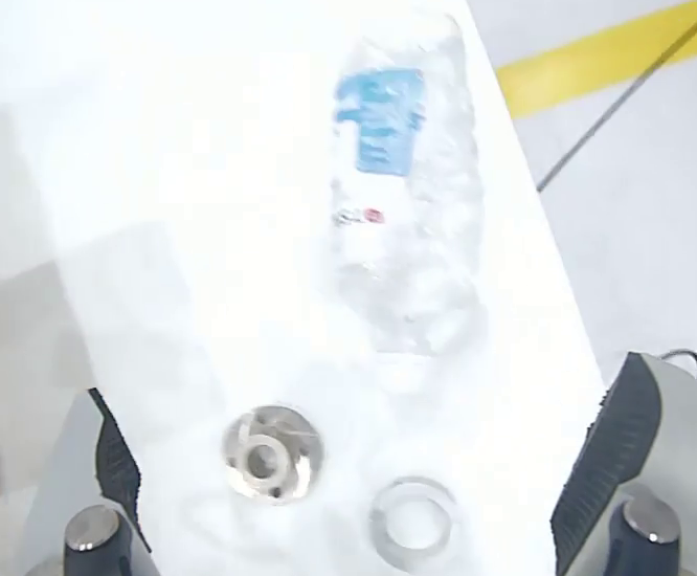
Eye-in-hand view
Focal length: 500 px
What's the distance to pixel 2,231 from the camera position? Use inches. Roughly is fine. 13 in
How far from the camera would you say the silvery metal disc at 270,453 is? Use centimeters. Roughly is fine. 28 cm
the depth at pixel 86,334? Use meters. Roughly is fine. 0.31 m
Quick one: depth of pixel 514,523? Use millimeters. 268 mm
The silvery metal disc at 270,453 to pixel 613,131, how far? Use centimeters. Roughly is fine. 83 cm
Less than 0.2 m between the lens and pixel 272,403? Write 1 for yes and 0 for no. 0
